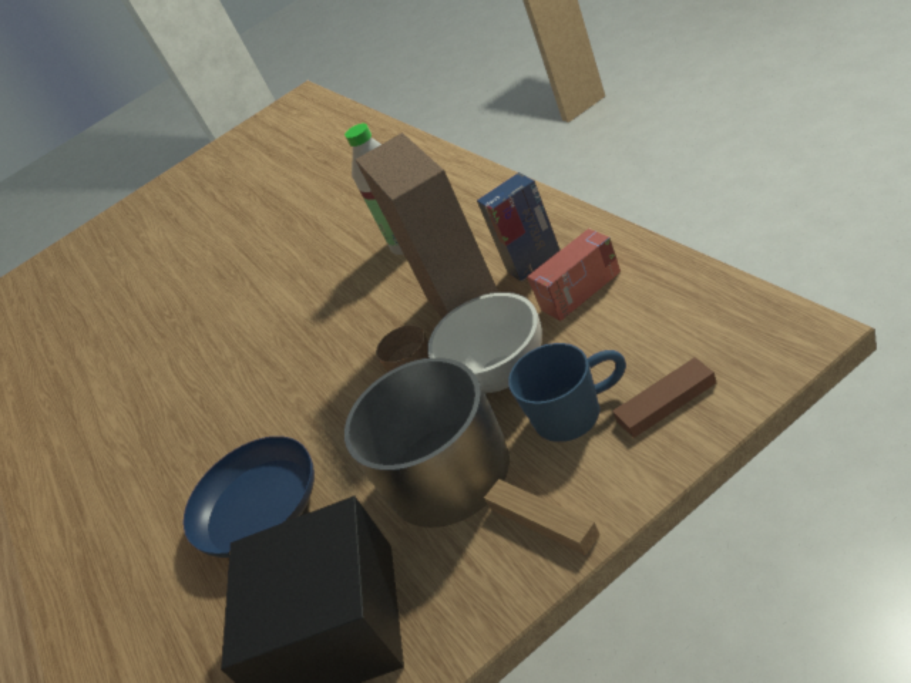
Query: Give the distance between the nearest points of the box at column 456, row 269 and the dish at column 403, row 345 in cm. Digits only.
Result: 2.9
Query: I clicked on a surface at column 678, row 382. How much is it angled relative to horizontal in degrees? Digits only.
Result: 0
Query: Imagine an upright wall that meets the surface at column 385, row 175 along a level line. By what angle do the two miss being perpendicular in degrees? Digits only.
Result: 0
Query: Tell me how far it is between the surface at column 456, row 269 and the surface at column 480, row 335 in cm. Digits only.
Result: 7.7
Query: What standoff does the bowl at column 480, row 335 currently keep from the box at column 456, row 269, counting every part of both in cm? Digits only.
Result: 0.6
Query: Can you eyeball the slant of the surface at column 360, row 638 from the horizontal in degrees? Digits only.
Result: 90
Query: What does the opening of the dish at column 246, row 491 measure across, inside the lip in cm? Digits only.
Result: 14.0
